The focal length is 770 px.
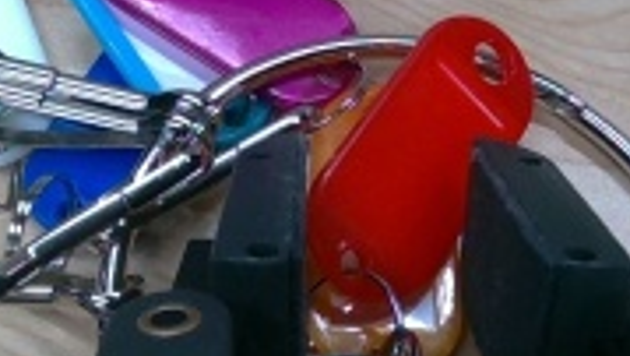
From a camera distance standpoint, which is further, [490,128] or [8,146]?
[8,146]

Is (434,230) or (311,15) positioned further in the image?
(311,15)

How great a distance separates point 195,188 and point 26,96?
29 millimetres

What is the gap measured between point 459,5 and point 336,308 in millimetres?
68

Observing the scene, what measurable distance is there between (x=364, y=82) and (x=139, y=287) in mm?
45

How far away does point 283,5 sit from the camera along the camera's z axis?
4.93 inches

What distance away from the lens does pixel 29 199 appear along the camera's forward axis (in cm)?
11.6

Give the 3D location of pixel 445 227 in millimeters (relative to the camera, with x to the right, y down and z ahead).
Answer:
(16, 6, 92)

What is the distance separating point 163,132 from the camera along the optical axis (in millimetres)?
112

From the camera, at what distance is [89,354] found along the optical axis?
10.9cm

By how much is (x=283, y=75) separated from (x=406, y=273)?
35 mm

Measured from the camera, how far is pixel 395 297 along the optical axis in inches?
3.55

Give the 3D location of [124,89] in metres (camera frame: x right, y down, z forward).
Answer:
(-0.029, -0.013, 0.117)

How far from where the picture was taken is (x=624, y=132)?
123mm

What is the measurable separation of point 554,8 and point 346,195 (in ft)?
0.217

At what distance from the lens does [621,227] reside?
0.380 ft

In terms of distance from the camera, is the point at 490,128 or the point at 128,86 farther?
the point at 128,86

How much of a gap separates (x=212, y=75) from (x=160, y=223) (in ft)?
0.085

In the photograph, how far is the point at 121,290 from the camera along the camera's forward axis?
0.111m

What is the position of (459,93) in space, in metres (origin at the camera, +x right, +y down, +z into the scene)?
(0.018, -0.010, 0.095)

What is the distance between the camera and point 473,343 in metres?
0.096
